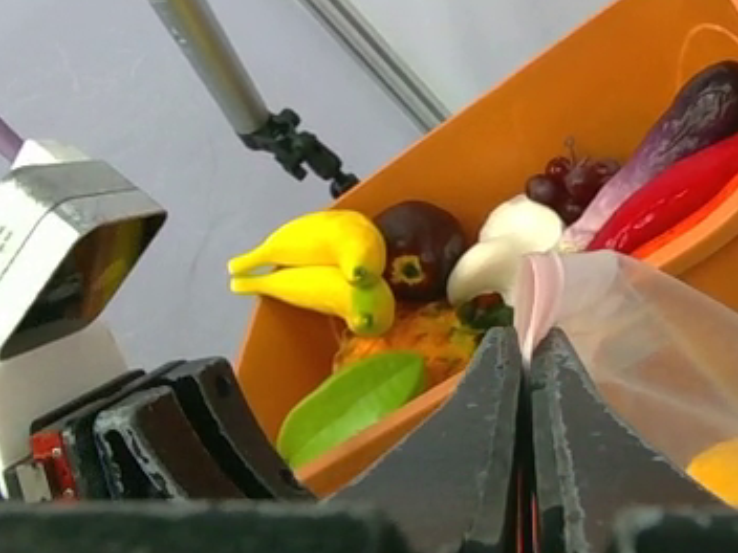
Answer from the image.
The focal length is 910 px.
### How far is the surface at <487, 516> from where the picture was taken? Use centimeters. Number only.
7.6

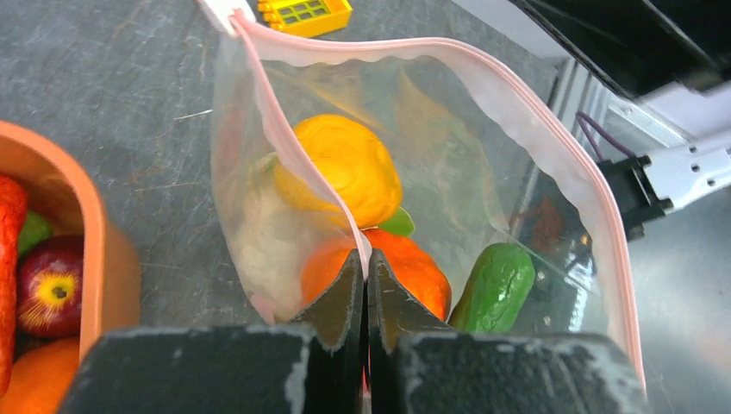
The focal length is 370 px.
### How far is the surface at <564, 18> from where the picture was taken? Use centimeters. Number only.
11.8

